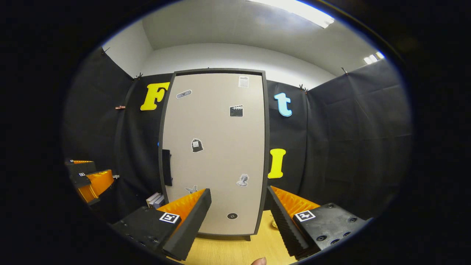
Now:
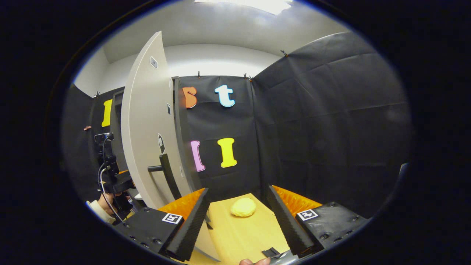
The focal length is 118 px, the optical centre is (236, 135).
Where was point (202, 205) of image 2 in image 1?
on the gripper
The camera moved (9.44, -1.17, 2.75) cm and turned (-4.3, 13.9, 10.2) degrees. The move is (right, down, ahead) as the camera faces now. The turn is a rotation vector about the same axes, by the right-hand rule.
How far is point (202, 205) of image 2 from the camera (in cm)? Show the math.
Match in image 1: it moves with the camera, so can't triangulate
Estimated depth ≈ 10.4 cm
